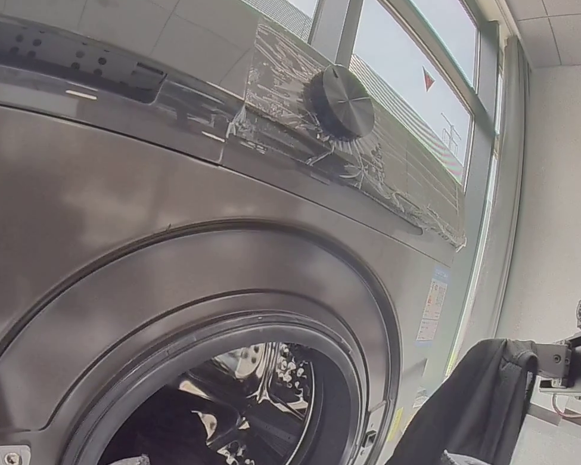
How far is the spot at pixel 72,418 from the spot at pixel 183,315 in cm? Roughly 9.3 cm
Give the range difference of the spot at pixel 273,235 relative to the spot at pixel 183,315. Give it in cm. Roughly 3.6 cm
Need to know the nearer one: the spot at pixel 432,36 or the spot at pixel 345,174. The spot at pixel 345,174
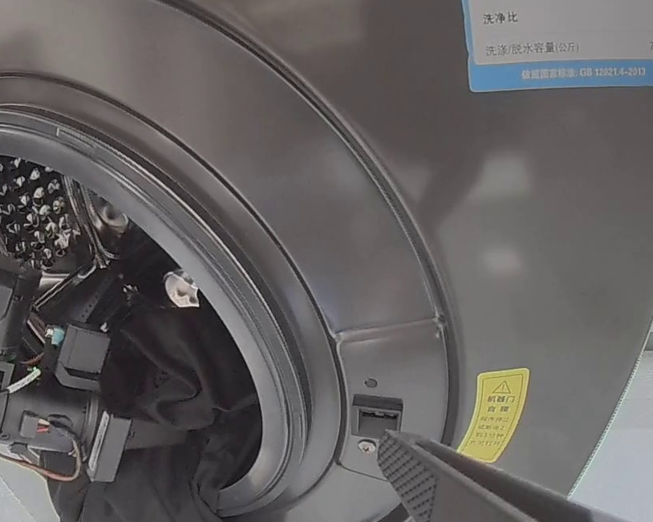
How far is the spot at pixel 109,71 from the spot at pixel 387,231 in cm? Roughly 11.2 cm
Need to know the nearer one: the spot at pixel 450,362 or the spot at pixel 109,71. The spot at pixel 109,71
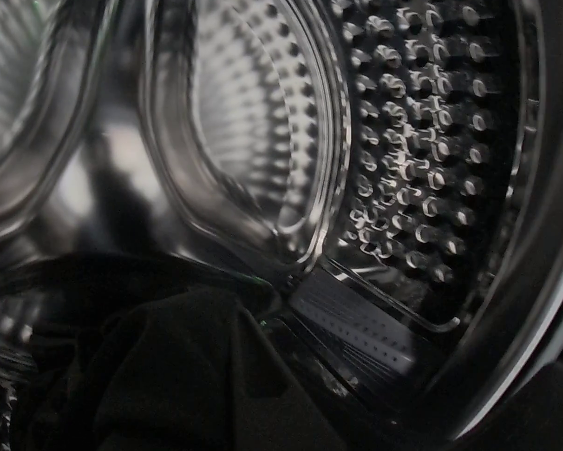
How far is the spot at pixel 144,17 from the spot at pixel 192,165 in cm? Roughly 11.1 cm
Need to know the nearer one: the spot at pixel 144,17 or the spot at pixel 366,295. The spot at pixel 144,17
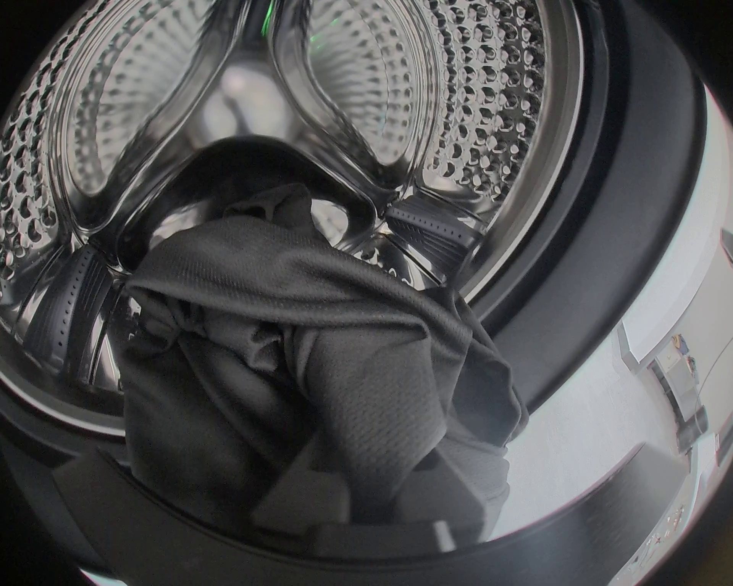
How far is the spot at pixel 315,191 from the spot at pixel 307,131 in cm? Roughly 7.2 cm
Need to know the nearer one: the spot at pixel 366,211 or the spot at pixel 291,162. The spot at pixel 291,162
